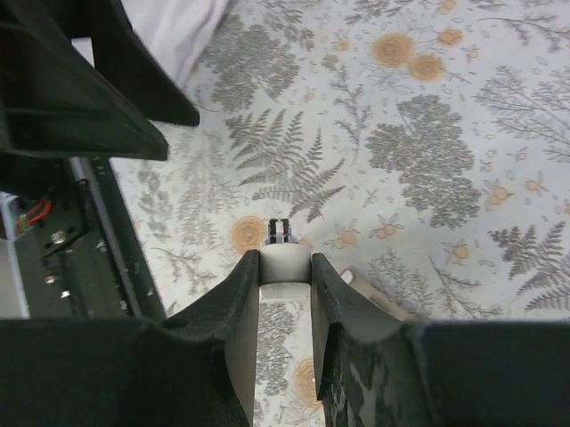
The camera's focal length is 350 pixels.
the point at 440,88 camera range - 32.7cm
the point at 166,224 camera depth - 37.9cm
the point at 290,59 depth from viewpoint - 38.4cm
